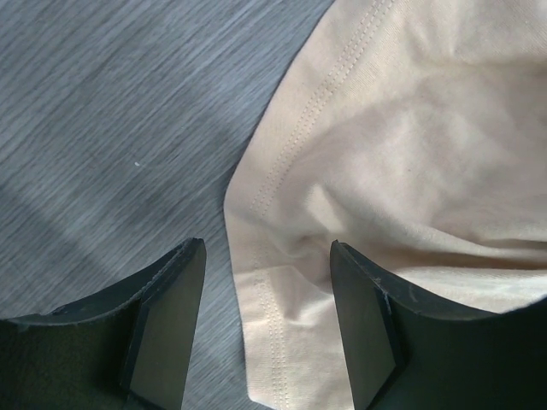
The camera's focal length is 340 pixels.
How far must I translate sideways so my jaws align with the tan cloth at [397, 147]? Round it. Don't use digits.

right by six centimetres

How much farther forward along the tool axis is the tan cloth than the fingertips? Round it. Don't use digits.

five centimetres

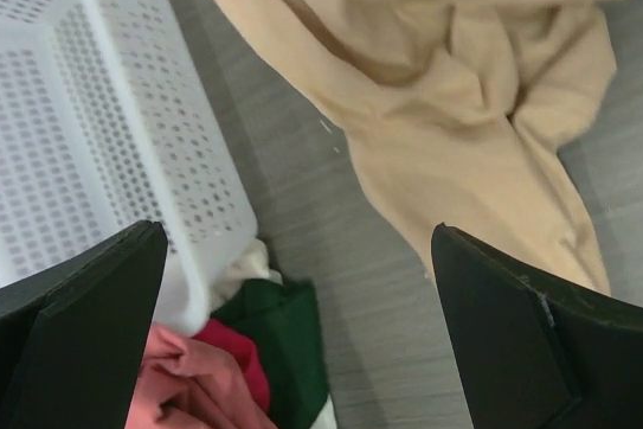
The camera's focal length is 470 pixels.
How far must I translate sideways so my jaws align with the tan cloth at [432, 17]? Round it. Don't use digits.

right by six centimetres

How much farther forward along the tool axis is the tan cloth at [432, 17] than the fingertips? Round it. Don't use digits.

twelve centimetres

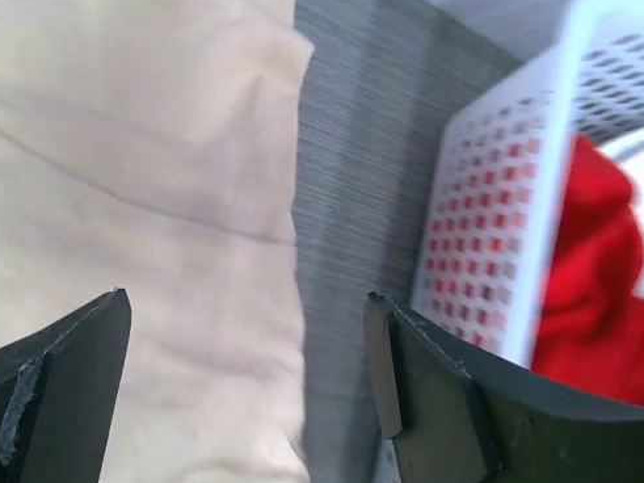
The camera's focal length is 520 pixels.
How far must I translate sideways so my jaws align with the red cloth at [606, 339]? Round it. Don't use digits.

right by fifteen centimetres

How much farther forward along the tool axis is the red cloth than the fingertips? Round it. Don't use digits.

three centimetres

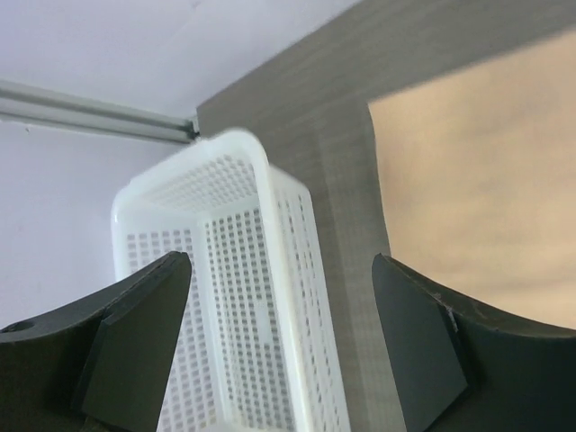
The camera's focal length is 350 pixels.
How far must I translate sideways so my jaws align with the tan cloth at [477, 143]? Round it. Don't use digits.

right by fourteen centimetres

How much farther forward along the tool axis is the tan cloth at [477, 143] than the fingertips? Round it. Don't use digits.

thirteen centimetres

